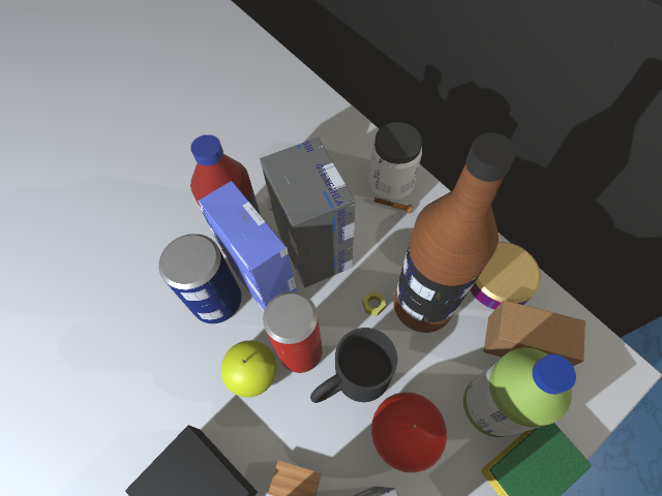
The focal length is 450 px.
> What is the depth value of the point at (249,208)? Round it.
approximately 18 inches
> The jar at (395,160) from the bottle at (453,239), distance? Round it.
approximately 9 inches
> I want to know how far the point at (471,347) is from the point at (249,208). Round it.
approximately 12 inches
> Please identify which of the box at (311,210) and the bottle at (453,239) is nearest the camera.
the bottle
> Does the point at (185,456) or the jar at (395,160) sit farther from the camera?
the jar at (395,160)
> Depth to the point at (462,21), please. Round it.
approximately 31 inches
